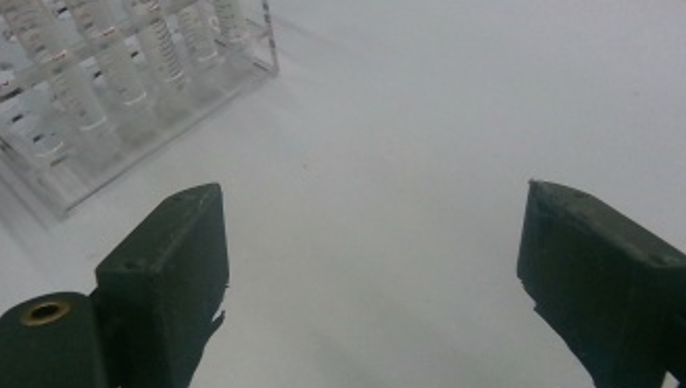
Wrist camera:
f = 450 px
range to pixel (x=626, y=80)	27.4 cm
estimated 3D distance, pixel (x=301, y=101) to pixel (x=90, y=345)	23.1 cm
Euclidean distance pixel (x=595, y=295) to pixel (x=295, y=84)	24.0 cm
pixel (x=228, y=326) distance from lens	18.6 cm
sensor-to-pixel (x=36, y=132) distance	20.7 cm
pixel (x=90, y=345) distance to camera	6.0 cm
pixel (x=595, y=295) distance from lens	7.8 cm
